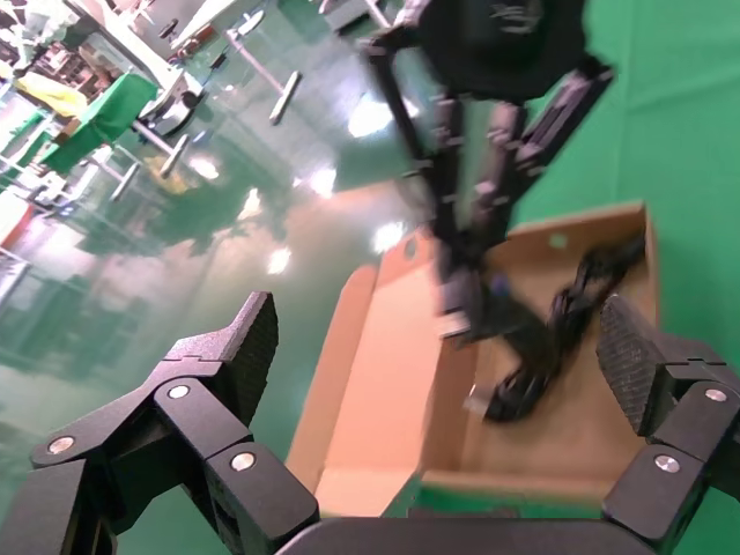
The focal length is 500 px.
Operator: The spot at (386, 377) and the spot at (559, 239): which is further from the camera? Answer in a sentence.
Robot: The spot at (386, 377) is deeper.
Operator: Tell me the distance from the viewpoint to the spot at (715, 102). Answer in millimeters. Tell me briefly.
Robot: Somewhere near 474 mm.
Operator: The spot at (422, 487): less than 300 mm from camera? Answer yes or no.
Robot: No.
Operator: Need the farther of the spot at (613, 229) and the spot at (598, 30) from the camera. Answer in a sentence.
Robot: The spot at (598, 30) is further away.
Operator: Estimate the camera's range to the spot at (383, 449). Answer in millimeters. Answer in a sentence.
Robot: I'd say 496 mm.
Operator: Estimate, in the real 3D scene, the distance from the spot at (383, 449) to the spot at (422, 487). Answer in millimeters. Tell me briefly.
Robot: Close to 66 mm.
